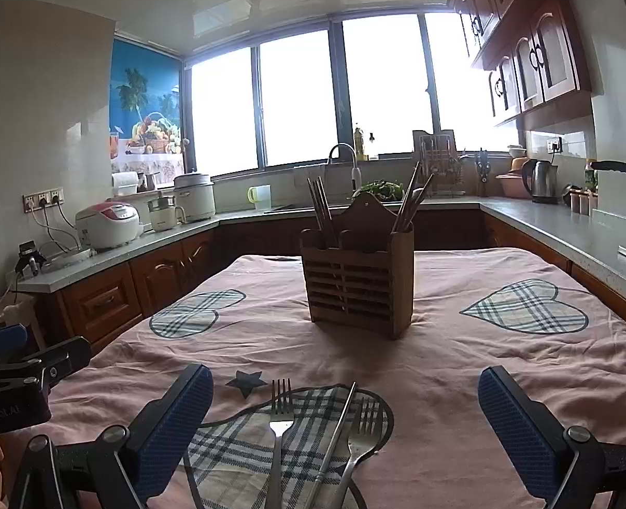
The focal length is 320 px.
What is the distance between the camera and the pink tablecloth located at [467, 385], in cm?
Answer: Around 27 centimetres.
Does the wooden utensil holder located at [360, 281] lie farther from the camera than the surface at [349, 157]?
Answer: nope
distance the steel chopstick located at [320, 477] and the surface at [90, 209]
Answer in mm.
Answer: 1551 millimetres
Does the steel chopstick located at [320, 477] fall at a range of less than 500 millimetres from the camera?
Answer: yep
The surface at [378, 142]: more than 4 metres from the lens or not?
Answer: nope
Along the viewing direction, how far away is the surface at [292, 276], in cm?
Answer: Around 72 centimetres.
